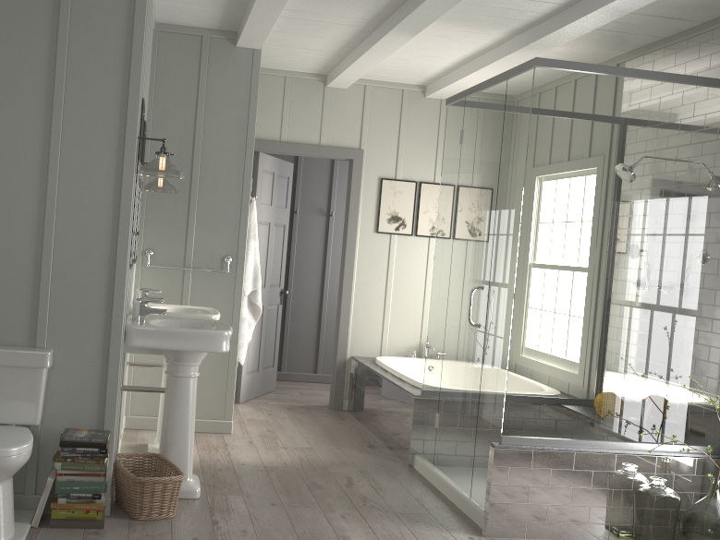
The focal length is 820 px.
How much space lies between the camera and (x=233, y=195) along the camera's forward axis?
560cm

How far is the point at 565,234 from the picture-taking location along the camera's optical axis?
164 inches

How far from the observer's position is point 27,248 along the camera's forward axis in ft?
11.9

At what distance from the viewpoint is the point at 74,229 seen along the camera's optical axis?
12.1 ft

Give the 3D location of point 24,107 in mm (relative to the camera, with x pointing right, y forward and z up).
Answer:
(-1531, 3597, 746)

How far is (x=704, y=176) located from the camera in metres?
4.35

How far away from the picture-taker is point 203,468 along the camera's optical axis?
4.74 meters

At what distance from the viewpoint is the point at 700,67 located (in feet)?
15.9

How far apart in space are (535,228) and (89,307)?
2.19 meters

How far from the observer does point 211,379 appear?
562 centimetres

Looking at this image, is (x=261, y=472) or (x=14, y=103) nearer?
(x=14, y=103)

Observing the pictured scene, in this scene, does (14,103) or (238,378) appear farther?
(238,378)

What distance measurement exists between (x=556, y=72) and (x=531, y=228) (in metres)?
0.77

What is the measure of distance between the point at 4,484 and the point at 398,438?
2.86 metres

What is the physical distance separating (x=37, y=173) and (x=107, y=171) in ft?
1.05

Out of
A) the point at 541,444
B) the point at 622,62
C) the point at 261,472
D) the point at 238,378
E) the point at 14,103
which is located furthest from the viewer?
the point at 238,378

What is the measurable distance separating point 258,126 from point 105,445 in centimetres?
365

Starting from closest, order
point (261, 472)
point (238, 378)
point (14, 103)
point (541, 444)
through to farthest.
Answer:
point (14, 103) < point (541, 444) < point (261, 472) < point (238, 378)

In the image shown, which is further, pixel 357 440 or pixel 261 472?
pixel 357 440

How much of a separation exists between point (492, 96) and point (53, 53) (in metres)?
2.33

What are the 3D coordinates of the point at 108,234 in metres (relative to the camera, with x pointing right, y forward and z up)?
(-1.17, 3.71, 0.17)

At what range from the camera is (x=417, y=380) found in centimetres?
567

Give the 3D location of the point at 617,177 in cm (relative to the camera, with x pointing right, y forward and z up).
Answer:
(127, 423, 46)
